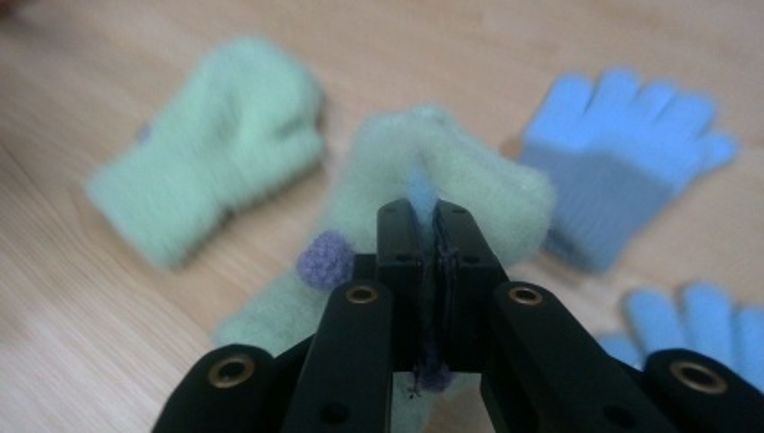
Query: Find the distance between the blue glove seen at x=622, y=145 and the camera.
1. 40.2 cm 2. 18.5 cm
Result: 2. 18.5 cm
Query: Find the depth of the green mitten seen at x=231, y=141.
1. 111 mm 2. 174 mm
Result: 2. 174 mm
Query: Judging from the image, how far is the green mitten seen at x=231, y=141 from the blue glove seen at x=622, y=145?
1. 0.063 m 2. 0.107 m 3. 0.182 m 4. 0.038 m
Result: 3. 0.182 m
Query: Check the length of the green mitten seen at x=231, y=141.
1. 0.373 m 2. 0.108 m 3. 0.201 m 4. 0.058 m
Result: 2. 0.108 m
